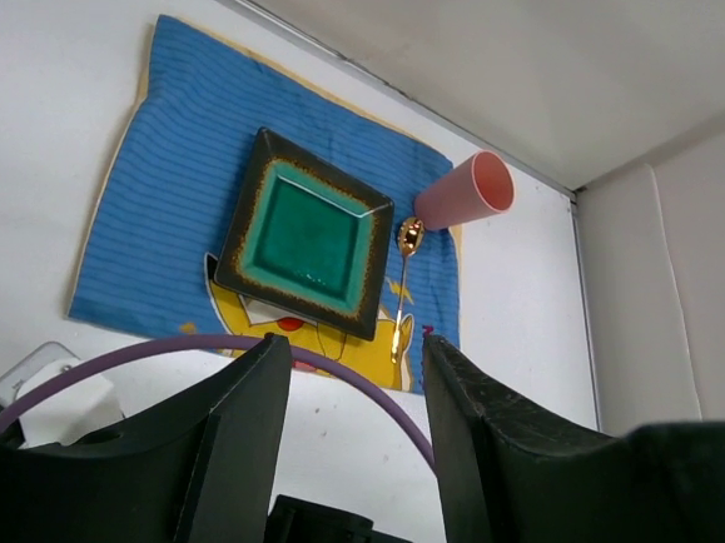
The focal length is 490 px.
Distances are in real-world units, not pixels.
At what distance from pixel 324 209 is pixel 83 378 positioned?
39.5 centimetres

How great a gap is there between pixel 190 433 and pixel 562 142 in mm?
977

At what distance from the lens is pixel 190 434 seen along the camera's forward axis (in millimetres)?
74

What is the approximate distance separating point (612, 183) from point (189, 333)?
915mm

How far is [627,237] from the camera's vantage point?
0.958 meters

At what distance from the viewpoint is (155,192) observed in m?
0.506

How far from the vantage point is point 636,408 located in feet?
2.803

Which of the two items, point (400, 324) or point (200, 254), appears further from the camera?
point (400, 324)

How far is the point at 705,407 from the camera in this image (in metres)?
0.771

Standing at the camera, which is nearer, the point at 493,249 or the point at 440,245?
the point at 440,245

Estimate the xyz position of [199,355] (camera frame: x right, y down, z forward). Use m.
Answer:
(-0.162, 0.084, 0.487)

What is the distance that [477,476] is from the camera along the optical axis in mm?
72

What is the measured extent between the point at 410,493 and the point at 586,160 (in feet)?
2.430

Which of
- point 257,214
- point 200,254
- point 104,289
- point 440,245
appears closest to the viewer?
point 104,289

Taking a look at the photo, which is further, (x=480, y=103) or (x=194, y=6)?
(x=480, y=103)

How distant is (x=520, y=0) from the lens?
2.145 feet

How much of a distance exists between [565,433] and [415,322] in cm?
59.1

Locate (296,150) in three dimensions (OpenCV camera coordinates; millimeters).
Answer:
(-81, -147, 604)

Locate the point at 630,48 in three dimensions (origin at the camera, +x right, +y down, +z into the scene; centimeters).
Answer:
(39.5, -32.9, 72.0)

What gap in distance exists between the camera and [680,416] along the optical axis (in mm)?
795

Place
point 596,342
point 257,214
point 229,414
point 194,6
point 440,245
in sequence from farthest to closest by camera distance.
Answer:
point 596,342
point 440,245
point 194,6
point 257,214
point 229,414

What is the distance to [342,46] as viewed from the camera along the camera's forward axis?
735 millimetres

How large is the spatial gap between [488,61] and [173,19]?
449 mm
